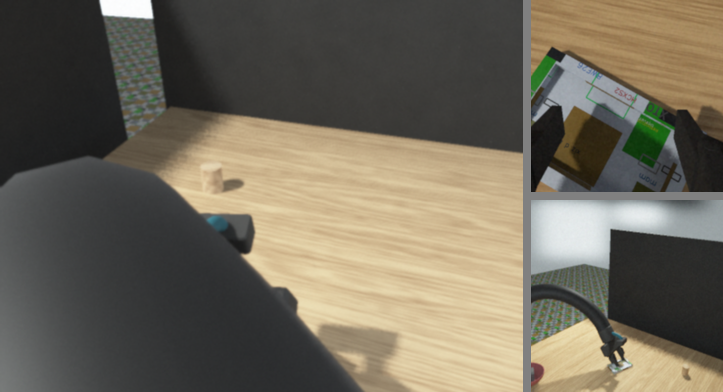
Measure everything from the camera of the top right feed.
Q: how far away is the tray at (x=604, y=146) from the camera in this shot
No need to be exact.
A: 120 millimetres
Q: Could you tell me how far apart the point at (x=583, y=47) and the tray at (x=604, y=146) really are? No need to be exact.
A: 65 millimetres
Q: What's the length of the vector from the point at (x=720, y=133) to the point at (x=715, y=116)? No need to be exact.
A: 11 millimetres
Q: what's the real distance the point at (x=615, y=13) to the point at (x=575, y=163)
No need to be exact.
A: 101 millimetres
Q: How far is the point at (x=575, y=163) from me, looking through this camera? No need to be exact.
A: 118 millimetres
